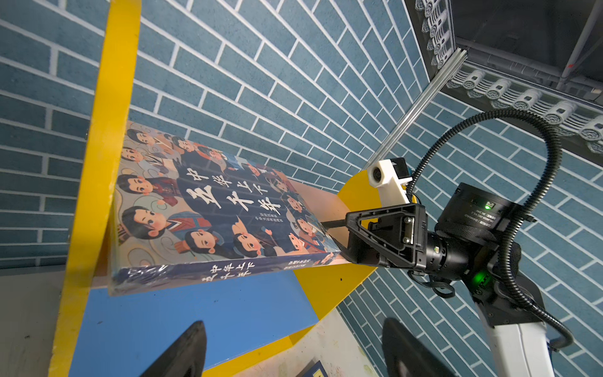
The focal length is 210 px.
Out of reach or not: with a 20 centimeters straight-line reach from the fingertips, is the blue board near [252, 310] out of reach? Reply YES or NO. YES
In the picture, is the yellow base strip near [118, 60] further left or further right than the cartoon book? left
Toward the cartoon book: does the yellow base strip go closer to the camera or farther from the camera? farther
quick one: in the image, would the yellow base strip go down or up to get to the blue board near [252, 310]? down
